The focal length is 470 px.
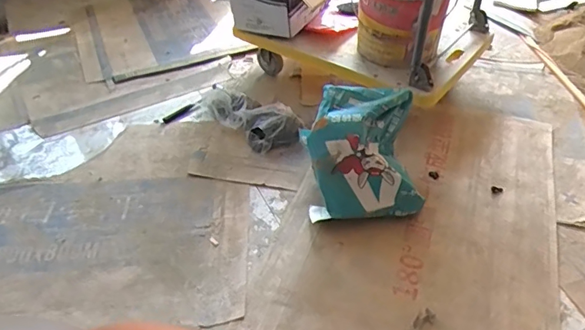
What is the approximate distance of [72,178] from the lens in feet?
4.805

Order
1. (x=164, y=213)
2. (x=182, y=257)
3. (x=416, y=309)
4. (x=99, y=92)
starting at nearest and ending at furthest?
(x=416, y=309)
(x=182, y=257)
(x=164, y=213)
(x=99, y=92)

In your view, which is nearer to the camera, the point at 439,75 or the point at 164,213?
the point at 164,213

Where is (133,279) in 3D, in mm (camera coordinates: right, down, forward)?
(-407, 293, 1207)

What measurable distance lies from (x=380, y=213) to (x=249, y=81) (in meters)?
0.889

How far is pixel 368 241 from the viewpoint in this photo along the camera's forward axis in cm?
125.5

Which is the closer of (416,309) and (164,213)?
(416,309)

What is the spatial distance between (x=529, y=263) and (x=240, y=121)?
969 millimetres

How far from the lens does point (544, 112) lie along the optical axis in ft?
5.392

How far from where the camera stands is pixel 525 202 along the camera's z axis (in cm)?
132.5

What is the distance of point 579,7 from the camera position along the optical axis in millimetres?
2166

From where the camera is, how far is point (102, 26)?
2.236 m

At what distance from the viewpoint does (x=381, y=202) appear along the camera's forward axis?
49.45 inches

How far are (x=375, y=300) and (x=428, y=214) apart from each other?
32.1cm

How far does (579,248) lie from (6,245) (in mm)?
1517

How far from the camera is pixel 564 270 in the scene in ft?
3.817

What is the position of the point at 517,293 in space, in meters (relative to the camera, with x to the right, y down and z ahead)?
(0.535, 0.305, 1.123)

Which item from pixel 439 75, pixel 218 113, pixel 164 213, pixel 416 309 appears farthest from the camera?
pixel 218 113

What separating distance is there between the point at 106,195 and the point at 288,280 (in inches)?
25.28

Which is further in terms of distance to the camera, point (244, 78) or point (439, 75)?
point (244, 78)

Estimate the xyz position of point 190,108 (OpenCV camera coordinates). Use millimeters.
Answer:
(-376, -210, 1745)

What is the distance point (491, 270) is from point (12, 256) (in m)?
1.240

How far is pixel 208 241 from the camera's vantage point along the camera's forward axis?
126.5cm
